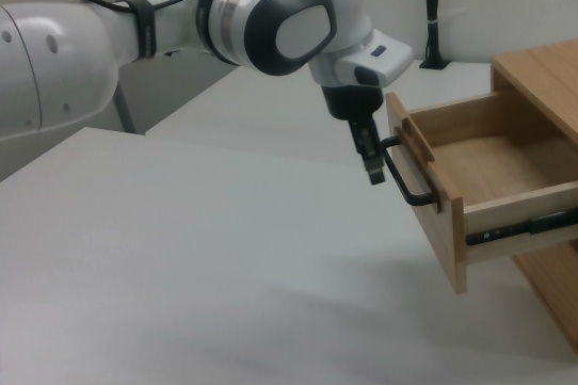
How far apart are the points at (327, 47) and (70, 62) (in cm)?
30.0
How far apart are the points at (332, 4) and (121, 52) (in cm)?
22.9
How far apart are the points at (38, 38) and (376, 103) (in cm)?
41.0
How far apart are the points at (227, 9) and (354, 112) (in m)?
0.206
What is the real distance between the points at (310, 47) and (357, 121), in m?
0.148
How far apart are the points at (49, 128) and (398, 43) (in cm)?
39.7
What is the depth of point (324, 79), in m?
0.778
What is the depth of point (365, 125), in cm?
81.9
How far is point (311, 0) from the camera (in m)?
0.675
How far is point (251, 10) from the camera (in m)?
0.659
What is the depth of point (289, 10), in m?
0.663
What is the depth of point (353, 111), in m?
0.806
